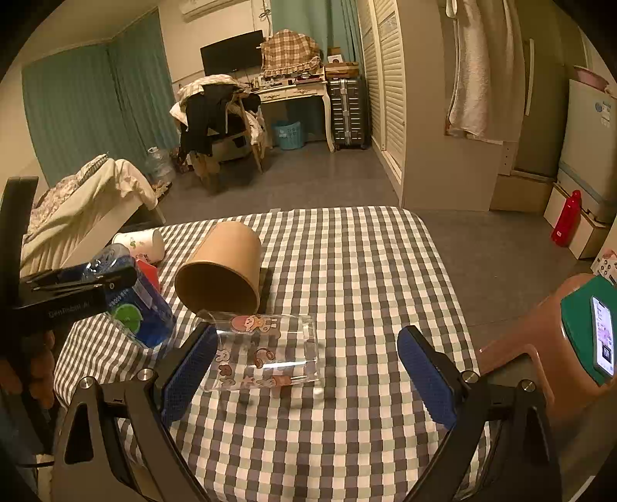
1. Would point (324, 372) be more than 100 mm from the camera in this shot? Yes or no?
yes
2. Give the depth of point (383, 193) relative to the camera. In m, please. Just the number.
1.437
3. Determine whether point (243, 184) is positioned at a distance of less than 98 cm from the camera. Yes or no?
no
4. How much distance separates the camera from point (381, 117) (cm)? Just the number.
154.4
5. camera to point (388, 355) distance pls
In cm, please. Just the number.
19.7
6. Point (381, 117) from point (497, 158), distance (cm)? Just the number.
96.0
